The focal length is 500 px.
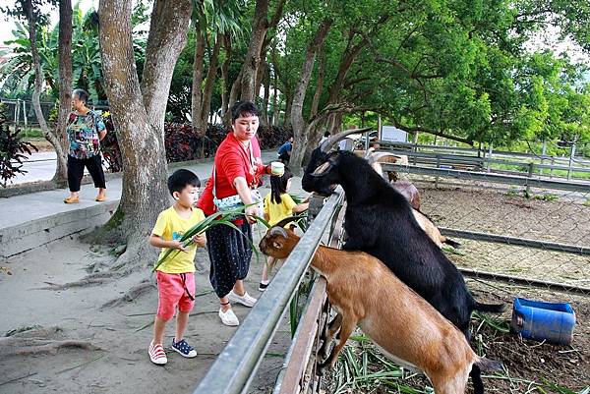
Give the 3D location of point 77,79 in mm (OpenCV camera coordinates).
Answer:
(-10013, -5425, 23109)

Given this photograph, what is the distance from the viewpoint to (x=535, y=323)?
12.3 feet

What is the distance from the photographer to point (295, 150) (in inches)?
574

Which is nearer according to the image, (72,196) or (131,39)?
(131,39)

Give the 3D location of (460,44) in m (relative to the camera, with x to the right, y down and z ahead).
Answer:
(3.86, -3.55, 11.71)

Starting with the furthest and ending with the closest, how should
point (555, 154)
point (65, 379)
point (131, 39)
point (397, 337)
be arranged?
point (555, 154) → point (131, 39) → point (65, 379) → point (397, 337)

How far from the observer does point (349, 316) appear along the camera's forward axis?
208cm

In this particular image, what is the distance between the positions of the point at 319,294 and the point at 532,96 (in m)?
12.1

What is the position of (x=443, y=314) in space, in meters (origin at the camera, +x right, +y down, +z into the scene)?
(0.73, 0.58, 2.46)

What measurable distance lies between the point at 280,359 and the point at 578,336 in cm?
243

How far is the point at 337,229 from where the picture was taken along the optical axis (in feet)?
9.53

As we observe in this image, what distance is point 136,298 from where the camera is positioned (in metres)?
4.91

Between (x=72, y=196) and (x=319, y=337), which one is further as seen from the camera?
(x=72, y=196)

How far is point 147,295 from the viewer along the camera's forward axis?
502 centimetres

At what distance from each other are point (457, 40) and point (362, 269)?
11.0m

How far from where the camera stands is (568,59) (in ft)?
48.5

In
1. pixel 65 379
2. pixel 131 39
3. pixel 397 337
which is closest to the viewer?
pixel 397 337

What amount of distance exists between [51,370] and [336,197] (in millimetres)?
2478

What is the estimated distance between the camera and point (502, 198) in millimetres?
13352

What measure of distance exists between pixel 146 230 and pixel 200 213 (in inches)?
114

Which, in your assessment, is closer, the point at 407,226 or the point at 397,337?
the point at 397,337

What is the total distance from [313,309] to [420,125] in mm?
14292

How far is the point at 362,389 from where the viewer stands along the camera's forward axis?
2.82 meters
